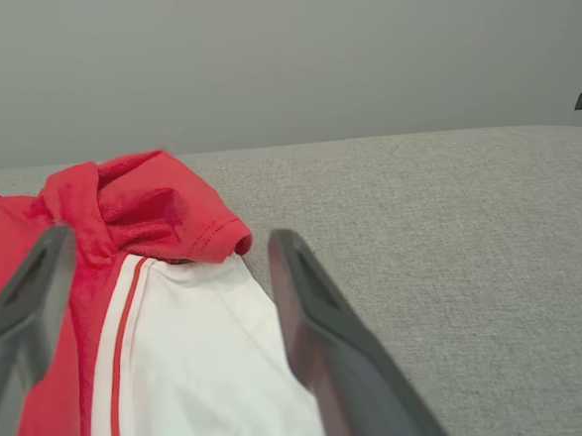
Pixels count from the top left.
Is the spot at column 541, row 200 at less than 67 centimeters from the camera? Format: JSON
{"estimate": true}
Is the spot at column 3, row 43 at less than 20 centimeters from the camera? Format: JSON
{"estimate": false}
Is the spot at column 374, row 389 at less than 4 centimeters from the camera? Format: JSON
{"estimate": false}
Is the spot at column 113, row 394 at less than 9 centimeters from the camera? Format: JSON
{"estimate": false}
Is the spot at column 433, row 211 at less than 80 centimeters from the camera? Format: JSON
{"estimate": true}
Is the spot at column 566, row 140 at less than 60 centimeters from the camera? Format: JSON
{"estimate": true}
